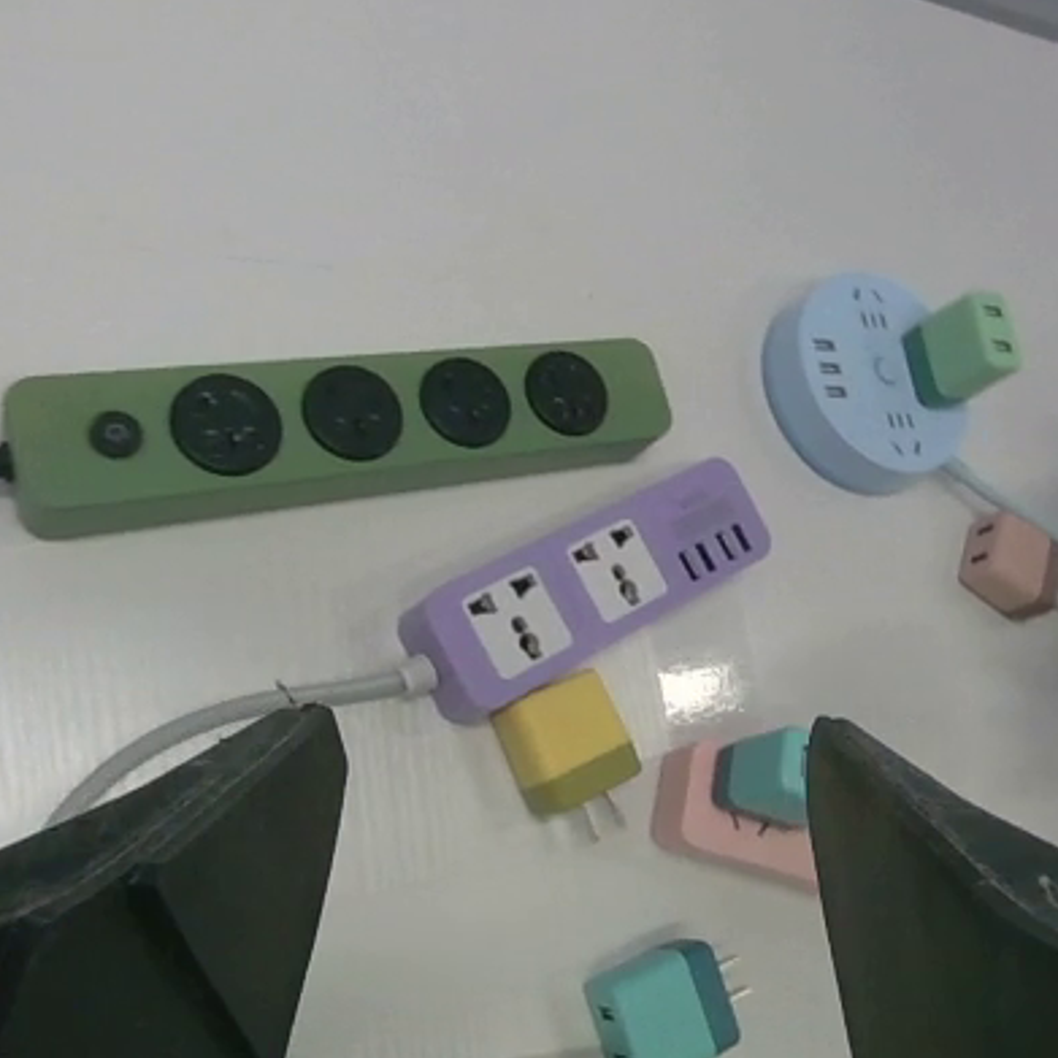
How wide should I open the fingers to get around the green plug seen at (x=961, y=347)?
about 2.0 in
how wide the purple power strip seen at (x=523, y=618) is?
about 1.8 in
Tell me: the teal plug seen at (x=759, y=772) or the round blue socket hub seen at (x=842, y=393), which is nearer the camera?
the teal plug
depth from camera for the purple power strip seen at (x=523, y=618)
about 15.4 in
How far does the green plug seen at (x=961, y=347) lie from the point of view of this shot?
about 19.6 in
